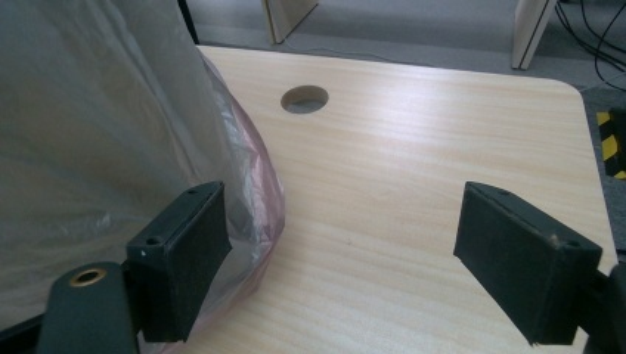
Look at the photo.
Depth reading at the surface at column 359, row 132, in inches? Roughly is fine.
About 12 inches from the camera.
What depth does the camera see the surface at column 538, row 73 at, in inches? Roughly is fine.
That's 53 inches.
Checking: how far is the surface at column 306, row 286 from my camera right now, in inches? Roughly is fine.
It's about 8 inches away.
